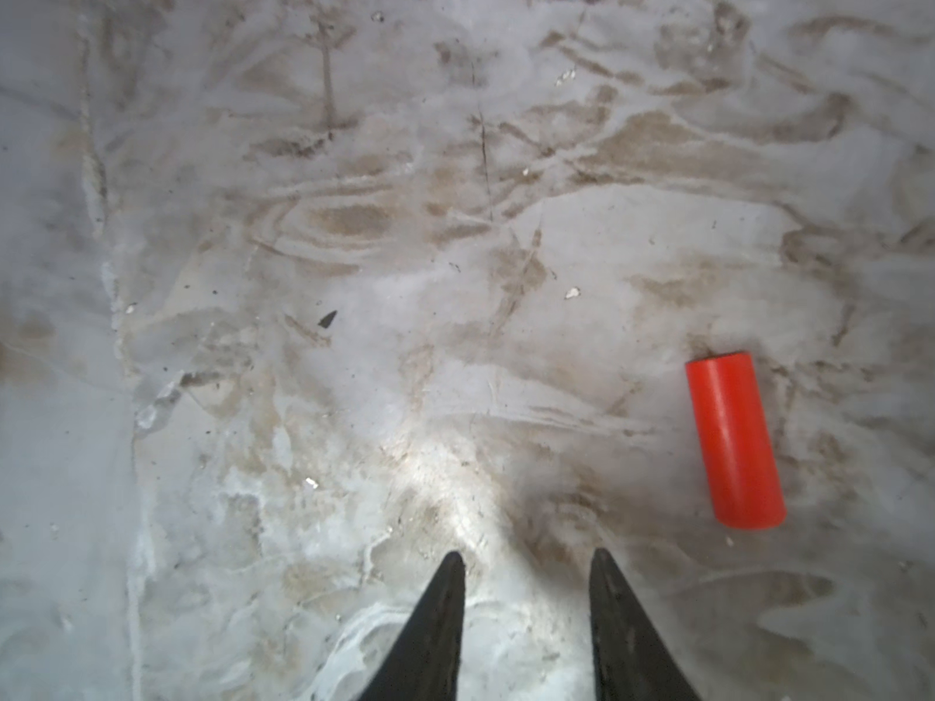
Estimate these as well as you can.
The red pen cap at x=735, y=440: nearer than 3 cm to the end effector's fingertips?
no

